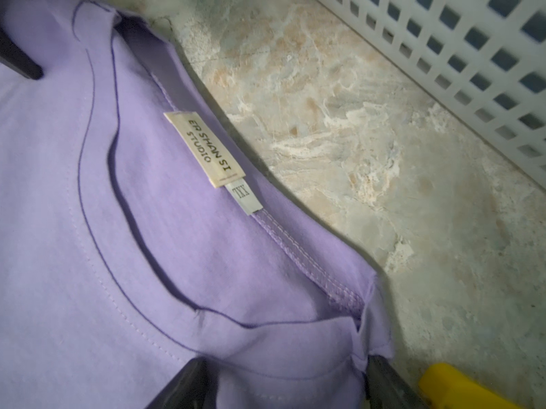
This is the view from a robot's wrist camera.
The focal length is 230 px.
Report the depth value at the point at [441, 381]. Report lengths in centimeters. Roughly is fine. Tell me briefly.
9 centimetres.

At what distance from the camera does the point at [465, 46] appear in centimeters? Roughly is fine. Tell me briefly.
Somewhere near 9 centimetres.

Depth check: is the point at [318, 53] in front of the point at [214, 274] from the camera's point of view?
No

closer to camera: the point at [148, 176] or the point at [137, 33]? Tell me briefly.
The point at [148, 176], by the look of it.

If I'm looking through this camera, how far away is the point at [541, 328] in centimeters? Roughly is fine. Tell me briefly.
10 centimetres from the camera.

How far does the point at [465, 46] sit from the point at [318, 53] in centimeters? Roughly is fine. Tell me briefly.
Close to 7 centimetres.

